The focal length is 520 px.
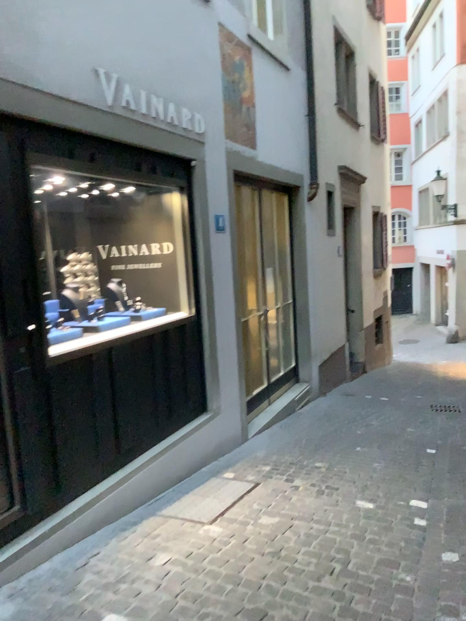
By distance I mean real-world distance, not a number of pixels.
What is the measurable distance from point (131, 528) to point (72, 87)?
2538 millimetres

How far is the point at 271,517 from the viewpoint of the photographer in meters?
3.23

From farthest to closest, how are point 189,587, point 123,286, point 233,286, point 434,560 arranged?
point 233,286 > point 123,286 > point 434,560 > point 189,587

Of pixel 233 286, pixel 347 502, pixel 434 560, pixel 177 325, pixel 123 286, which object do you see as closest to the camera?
pixel 434 560

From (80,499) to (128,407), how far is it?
0.67 metres

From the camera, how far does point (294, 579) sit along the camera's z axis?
2500 mm

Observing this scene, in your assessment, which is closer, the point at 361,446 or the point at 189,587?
the point at 189,587

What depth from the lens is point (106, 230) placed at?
14.9 ft

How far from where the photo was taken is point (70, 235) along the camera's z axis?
461 centimetres

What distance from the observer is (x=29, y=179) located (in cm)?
268

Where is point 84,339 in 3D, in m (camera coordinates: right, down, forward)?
(-0.89, 0.22, 3.13)

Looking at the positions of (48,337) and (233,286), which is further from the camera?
(233,286)

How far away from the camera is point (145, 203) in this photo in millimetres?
4285

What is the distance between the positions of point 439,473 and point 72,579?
2.96 meters

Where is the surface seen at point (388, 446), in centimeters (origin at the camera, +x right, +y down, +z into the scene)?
(146, 133, 486)

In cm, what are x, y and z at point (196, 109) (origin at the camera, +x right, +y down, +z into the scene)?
(-29, -157, 419)

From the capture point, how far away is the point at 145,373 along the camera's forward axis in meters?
3.66

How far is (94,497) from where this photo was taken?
307 centimetres

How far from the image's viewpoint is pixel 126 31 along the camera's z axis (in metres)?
3.32

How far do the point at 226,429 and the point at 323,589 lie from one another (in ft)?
7.55

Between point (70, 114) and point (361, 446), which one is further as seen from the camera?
point (361, 446)

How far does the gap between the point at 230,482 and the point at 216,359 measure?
3.49 ft

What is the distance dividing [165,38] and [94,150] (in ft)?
3.94
